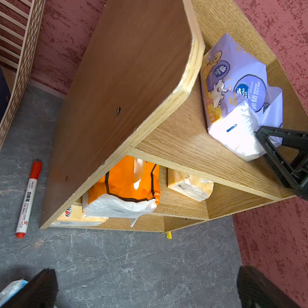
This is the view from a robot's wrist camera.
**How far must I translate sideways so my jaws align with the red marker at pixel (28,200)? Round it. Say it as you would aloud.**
left twenty-three centimetres

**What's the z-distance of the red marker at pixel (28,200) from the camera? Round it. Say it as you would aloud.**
thirty-seven centimetres

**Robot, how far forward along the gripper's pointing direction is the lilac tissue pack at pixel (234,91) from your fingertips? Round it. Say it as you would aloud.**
eighteen centimetres

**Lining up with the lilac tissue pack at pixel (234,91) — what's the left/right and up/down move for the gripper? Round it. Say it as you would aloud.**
right ten centimetres / up six centimetres

